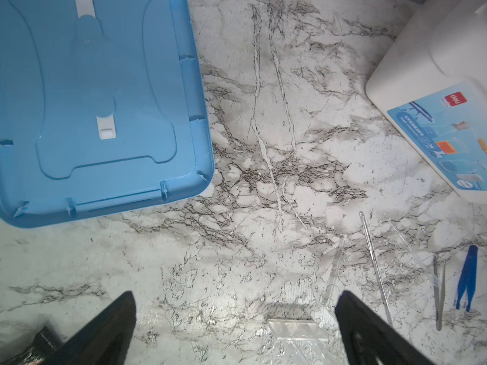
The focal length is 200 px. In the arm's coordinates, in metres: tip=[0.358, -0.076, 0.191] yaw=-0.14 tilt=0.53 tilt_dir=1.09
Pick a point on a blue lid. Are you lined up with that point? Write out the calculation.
Blue lid: at (82, 78)
Where the gripper would land: (205, 232)
Offset right in the image ≈ -0.147 m
Offset up in the image ≈ 0.178 m
Image right, in the arm's axes = (cos(yaw), sin(yaw)) = (cos(-0.14), sin(-0.14)) = (0.990, -0.140)
Image up, in the arm's axes = (-sin(yaw), cos(yaw)) = (0.140, 0.990)
Move = offset right × image right + offset up × image up = -0.147 × (0.990, -0.140) + 0.178 × (0.140, 0.990) = (-0.121, 0.197) m
New position = tip + move = (0.358, -0.076) + (-0.121, 0.197) = (0.237, 0.121) m
Distance to move = √((-0.121)² + 0.197²) = 0.231 m
Lined up (within 0.02 m)? 0.231 ≥ 0.02, so no
